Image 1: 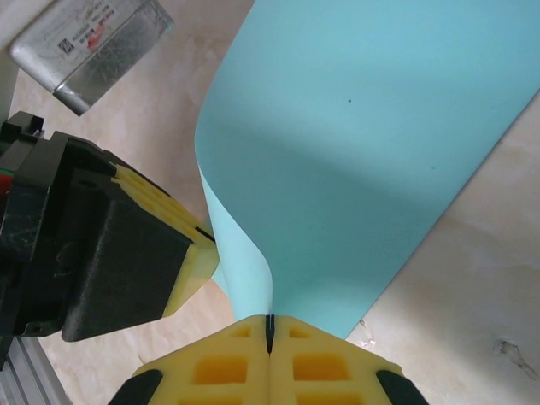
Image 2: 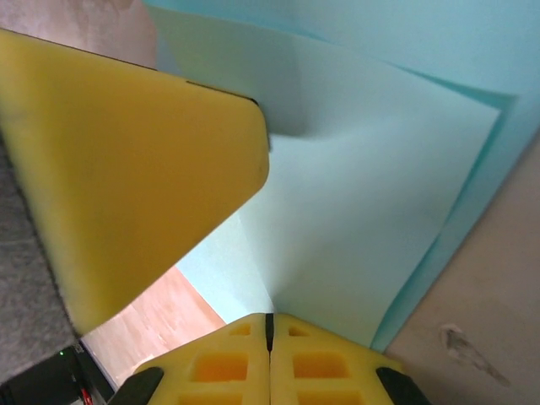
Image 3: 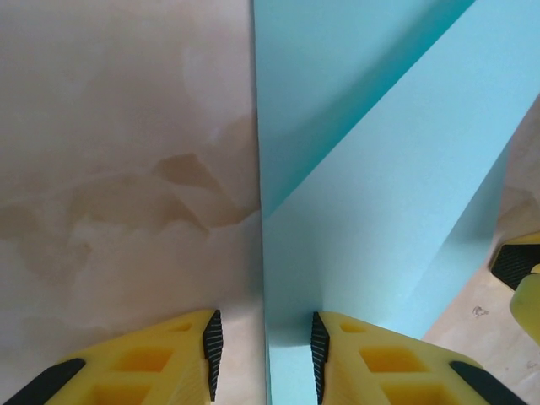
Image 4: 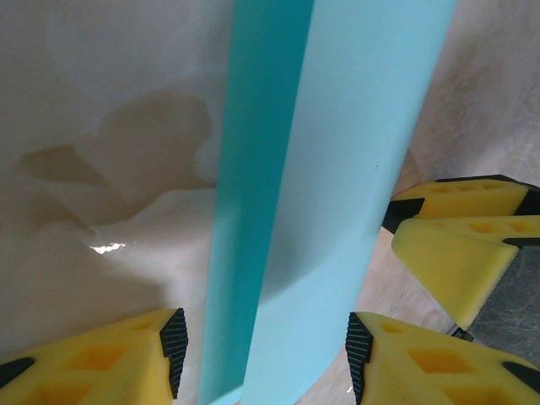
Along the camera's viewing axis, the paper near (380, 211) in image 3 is 10 centimeters out.
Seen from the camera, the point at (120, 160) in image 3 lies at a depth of 7 centimeters.
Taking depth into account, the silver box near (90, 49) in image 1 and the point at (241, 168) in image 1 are 8 centimeters apart.
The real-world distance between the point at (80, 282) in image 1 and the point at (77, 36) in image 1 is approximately 8 centimeters.
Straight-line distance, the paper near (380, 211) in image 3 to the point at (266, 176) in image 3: 4 centimeters.
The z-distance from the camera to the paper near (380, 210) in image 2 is 6 centimeters.
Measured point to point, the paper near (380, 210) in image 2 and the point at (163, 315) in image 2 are 13 centimeters apart.
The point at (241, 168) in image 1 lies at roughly 16 centimeters from the camera.
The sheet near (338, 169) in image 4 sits 10 centimeters from the camera.
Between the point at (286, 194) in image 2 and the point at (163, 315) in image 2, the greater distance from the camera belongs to the point at (163, 315) in image 2.
